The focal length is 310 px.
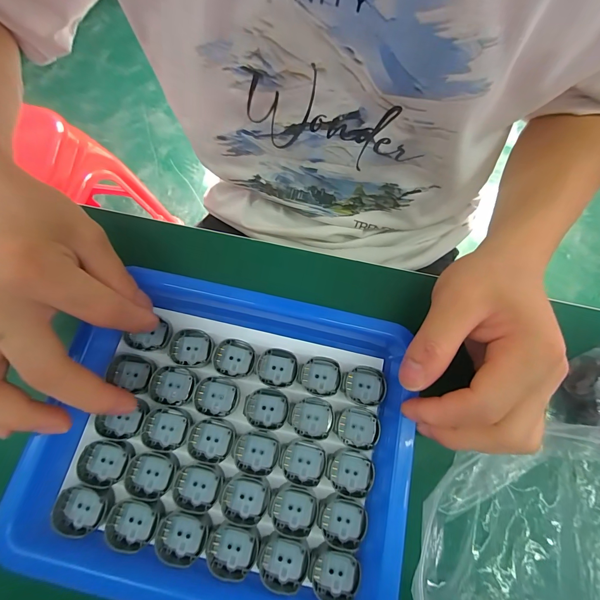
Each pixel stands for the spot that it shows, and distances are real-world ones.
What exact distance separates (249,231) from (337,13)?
0.736 feet

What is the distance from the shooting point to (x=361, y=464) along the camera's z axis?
0.628 ft

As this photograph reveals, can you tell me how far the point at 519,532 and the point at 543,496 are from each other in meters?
0.03

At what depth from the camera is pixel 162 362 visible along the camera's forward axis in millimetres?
210

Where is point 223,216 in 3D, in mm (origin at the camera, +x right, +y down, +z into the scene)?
(-93, -102, 378)

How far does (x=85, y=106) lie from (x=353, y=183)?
1.40 meters

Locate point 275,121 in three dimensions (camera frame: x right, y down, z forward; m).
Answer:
(-0.019, -0.143, 0.249)

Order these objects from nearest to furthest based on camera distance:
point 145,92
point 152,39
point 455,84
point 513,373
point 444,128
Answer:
1. point 513,373
2. point 455,84
3. point 444,128
4. point 152,39
5. point 145,92

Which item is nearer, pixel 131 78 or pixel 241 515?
pixel 241 515

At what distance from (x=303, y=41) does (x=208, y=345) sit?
20.1 centimetres

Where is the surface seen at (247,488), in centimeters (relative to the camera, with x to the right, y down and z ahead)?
(-3.2, 11.3, 18.7)

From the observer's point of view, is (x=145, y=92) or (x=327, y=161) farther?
(x=145, y=92)

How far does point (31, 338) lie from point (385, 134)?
0.25m

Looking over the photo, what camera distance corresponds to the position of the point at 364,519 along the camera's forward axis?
182 millimetres

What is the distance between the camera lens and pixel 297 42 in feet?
0.62

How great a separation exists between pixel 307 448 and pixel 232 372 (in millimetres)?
68

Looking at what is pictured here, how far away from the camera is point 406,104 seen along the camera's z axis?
203mm

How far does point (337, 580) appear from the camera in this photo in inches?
6.84

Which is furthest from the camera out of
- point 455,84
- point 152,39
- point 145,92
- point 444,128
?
point 145,92

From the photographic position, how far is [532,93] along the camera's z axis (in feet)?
0.66

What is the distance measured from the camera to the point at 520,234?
0.649 feet

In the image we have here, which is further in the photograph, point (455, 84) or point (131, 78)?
point (131, 78)

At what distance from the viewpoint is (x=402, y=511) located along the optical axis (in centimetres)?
17.1
